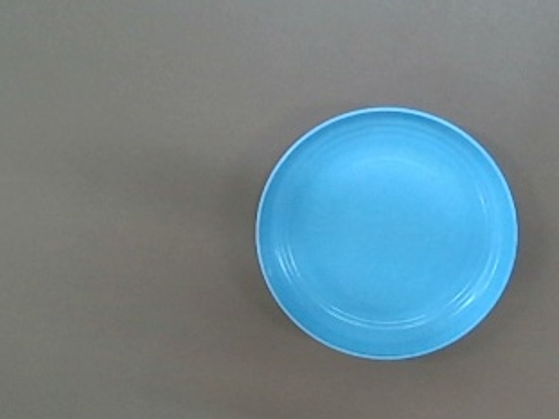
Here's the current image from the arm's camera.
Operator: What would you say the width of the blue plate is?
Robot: 19.6 cm
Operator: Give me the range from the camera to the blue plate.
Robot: 54.2 cm
